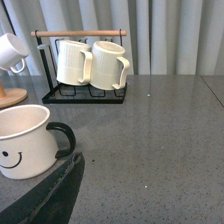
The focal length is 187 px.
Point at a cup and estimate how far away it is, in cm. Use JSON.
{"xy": [17, 145], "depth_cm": 25.0}
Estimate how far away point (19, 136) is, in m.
0.246
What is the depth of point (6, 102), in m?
0.503
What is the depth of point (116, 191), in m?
0.266
